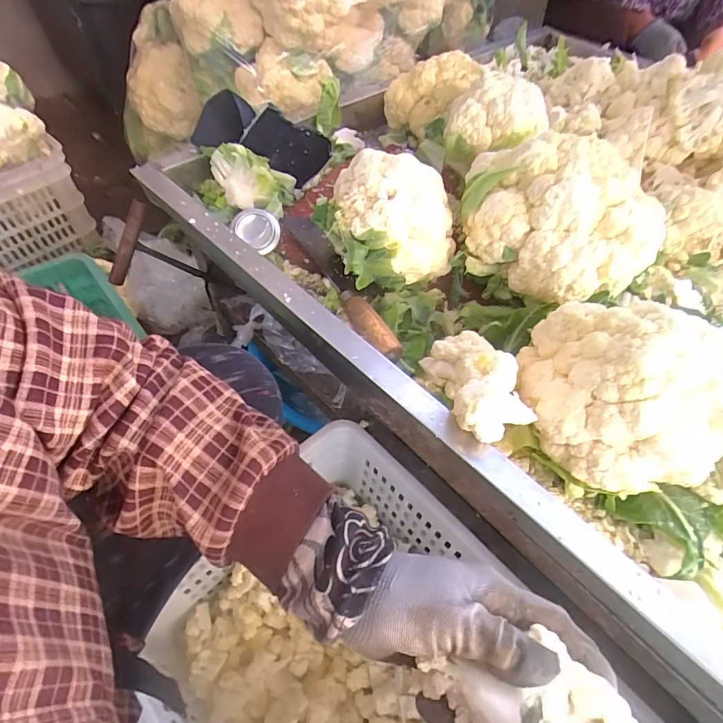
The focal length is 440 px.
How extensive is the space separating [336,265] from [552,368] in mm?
290

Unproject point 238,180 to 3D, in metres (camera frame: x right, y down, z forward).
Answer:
(-0.174, -0.254, 0.613)

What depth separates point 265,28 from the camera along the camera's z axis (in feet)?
2.764

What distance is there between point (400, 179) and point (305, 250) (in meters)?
0.177

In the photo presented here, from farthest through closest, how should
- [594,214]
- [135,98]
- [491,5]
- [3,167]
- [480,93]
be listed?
[135,98] → [3,167] → [491,5] → [480,93] → [594,214]

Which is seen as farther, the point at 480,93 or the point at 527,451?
the point at 480,93

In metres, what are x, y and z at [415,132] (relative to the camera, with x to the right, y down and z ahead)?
(0.089, -0.374, 0.712)

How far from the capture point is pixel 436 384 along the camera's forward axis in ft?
1.547

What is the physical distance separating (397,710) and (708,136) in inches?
34.92

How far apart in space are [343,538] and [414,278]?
0.332 m

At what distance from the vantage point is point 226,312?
755mm

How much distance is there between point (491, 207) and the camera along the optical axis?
45.3 cm

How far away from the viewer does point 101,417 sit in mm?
265

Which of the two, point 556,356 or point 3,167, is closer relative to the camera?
point 556,356

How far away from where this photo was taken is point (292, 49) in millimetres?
818

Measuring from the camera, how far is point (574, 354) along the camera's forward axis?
0.378 m

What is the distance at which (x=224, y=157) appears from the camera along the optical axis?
609 mm

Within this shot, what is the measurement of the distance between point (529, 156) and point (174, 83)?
3.143 feet

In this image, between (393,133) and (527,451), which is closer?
(527,451)

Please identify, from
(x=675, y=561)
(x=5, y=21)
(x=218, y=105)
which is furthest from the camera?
(x=5, y=21)

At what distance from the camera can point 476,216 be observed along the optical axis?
0.472m

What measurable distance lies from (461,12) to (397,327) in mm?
674

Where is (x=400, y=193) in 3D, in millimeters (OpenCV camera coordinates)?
(40, -174, 449)
